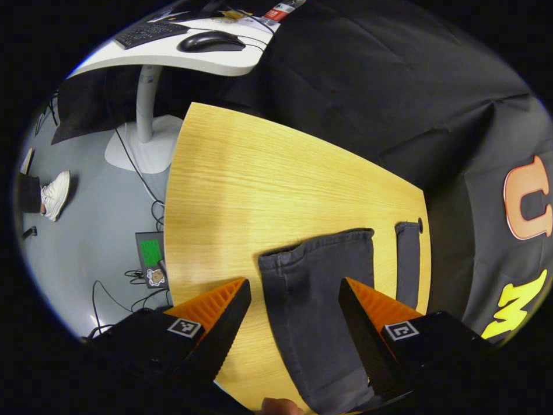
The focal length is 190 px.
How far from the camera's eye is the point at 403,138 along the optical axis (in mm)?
577

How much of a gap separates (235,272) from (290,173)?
122 millimetres

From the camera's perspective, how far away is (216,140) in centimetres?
15.2

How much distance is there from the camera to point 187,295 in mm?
113

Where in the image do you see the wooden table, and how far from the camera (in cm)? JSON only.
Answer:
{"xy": [256, 177], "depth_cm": 16.9}

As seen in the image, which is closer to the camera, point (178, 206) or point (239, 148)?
point (178, 206)

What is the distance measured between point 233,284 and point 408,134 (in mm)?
803

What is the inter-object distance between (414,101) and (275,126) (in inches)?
25.65

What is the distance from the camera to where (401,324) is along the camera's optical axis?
5.5cm

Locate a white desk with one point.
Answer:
[174,49]

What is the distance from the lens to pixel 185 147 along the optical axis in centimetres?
13.6

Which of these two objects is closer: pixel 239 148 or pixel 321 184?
pixel 239 148

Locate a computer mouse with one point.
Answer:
(211, 41)

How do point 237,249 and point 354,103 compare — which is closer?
point 237,249

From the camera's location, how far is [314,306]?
0.16 metres

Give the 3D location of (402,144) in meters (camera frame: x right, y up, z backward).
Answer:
(0.506, 0.302, -0.600)

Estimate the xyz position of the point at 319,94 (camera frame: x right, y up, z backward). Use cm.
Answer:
(14.7, 49.0, -57.4)

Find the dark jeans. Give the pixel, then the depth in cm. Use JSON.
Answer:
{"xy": [317, 311], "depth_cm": 16.2}

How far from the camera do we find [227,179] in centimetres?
15.3

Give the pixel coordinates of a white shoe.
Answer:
(55, 195)

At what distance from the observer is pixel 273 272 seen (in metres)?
0.15

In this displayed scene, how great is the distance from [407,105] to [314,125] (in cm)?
39.4
